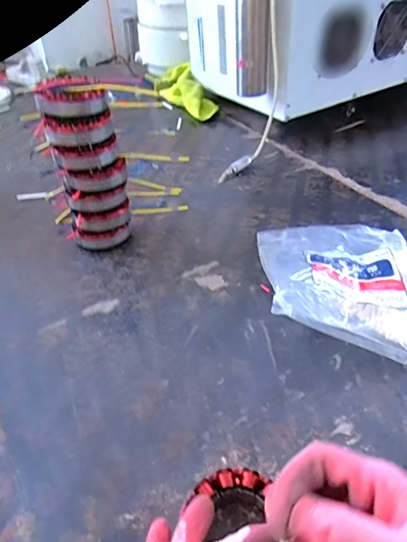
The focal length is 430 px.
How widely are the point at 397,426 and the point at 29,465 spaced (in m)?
0.339

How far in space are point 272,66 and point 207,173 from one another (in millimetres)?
249

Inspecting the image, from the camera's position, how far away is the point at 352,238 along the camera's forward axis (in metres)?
0.617

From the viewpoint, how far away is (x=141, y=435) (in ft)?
1.328

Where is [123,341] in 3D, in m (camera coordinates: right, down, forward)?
(-0.094, 0.082, 0.500)

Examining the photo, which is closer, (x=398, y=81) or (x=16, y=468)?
(x=16, y=468)

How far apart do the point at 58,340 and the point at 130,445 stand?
0.549ft

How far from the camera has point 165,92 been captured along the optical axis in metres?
1.143

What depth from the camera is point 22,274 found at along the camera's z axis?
60.4 cm

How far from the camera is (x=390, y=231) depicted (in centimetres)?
63.0

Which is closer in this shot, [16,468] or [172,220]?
[16,468]

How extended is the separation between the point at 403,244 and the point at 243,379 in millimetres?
315

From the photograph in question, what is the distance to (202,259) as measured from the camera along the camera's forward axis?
61.6 cm

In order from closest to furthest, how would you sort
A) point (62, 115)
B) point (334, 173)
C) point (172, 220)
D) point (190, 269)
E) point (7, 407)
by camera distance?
point (7, 407), point (62, 115), point (190, 269), point (172, 220), point (334, 173)

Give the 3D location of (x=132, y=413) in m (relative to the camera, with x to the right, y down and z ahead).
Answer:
(-0.070, 0.141, 0.423)

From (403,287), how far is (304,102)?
0.528 meters

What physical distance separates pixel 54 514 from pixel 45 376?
0.480 feet

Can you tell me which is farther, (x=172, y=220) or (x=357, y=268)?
(x=172, y=220)

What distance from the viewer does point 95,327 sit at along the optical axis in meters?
0.517

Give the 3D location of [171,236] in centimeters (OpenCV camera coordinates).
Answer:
(-5.0, -5.4, 66.5)

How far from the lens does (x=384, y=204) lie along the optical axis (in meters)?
0.703

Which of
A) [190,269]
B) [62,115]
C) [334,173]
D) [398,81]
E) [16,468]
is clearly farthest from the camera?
[398,81]

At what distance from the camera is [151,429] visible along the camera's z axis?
409 mm
